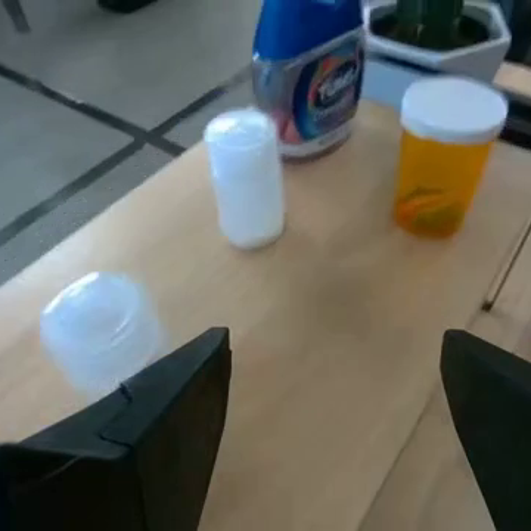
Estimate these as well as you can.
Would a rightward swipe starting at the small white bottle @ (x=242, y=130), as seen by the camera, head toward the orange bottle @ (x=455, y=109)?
yes
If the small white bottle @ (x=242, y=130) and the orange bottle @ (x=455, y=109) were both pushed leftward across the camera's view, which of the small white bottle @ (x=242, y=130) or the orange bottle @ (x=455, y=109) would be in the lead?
the small white bottle
